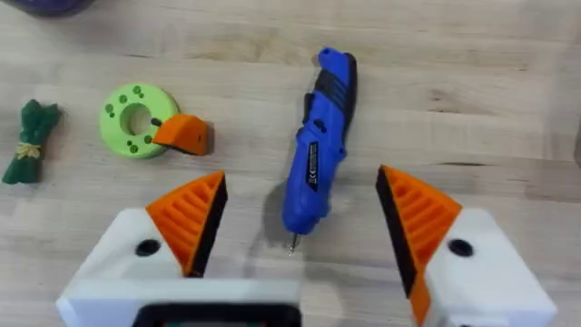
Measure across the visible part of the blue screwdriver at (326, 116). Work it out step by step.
Real size ≈ 20.1 cm
Edges: (302, 235), (340, 51)
Size in the image = √((340 − 302)² + (235 − 51)²) = 188 px
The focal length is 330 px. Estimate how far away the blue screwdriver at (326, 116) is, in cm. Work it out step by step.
Depth = focal length × real size ÷ size in the image = 330 × 20.1 ÷ 188 = 35.3 cm
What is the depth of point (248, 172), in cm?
38.8
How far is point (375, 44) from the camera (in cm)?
39.8
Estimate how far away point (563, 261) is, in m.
0.360
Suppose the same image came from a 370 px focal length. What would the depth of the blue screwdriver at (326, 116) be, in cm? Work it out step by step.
Depth = focal length × real size ÷ size in the image = 370 × 20.1 ÷ 188 = 39.6 cm
